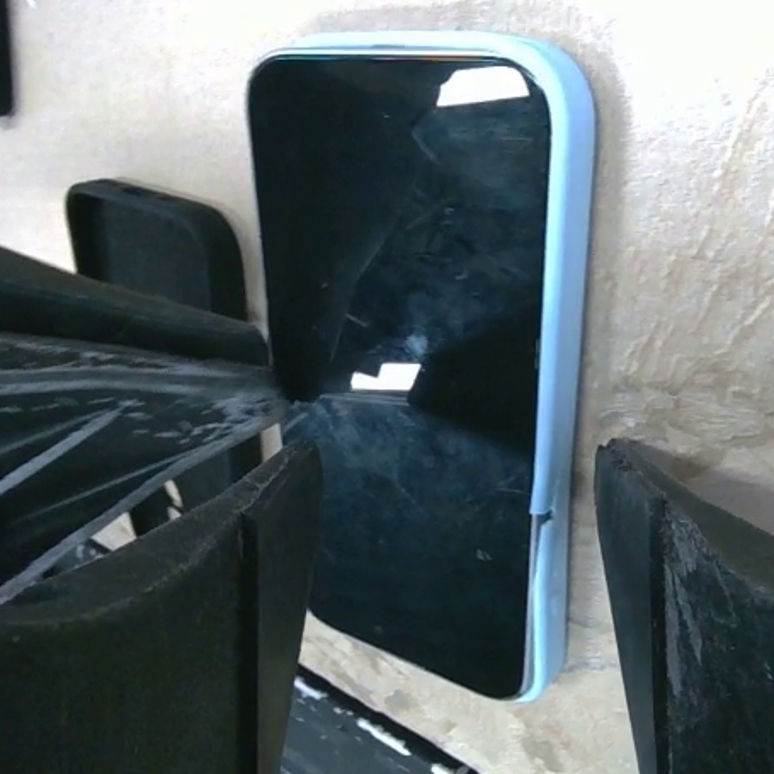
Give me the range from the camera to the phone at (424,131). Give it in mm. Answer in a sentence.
The phone at (424,131) has a depth from the camera of 136 mm.
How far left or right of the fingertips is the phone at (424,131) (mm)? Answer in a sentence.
The left/right gap between the gripper fingers and the phone at (424,131) measures 6 mm left.
